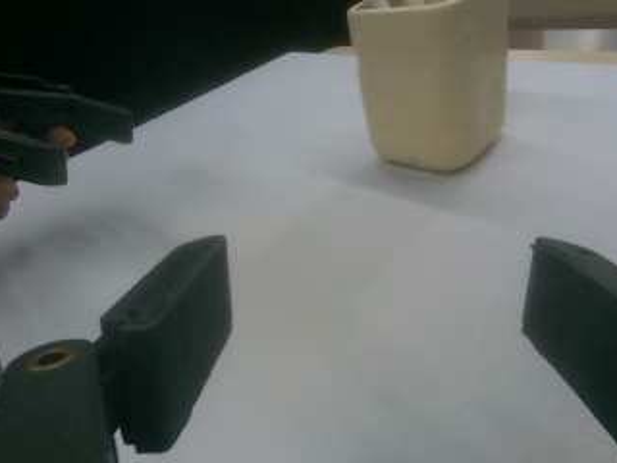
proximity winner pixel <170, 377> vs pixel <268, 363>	pixel <170, 377>
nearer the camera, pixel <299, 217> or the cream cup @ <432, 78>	the cream cup @ <432, 78>
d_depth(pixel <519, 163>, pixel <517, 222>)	4.5 centimetres
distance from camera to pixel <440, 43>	23.3 centimetres
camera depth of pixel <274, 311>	23.1 centimetres
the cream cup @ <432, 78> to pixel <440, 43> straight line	2.0 centimetres
